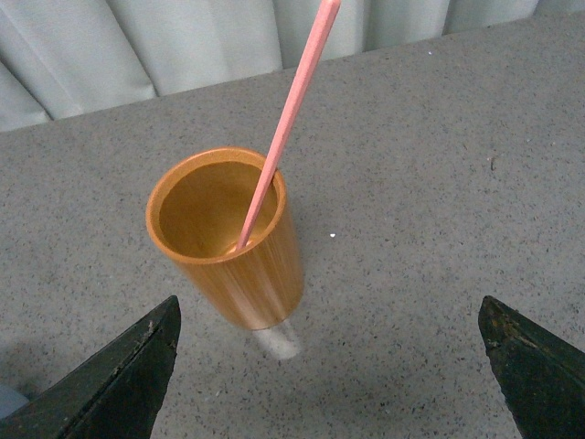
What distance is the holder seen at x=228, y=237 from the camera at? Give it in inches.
Roughly 11.1 in.
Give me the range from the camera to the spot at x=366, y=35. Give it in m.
About 0.487 m.
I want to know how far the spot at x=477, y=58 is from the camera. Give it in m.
Close to 0.444 m.
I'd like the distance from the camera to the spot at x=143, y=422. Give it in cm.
Its depth is about 8.0 cm.
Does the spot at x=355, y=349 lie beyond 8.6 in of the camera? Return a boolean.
true
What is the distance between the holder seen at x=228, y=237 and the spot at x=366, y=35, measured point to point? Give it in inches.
Best guess: 14.4 in.
